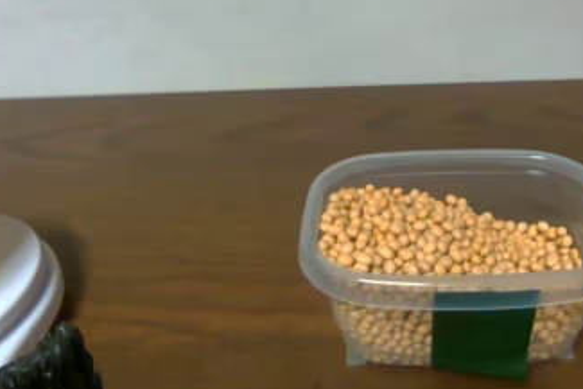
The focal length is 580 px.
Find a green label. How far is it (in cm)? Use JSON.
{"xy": [481, 332], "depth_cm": 26.6}
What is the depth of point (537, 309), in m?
0.253
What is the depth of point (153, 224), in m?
0.418
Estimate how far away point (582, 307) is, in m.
0.262
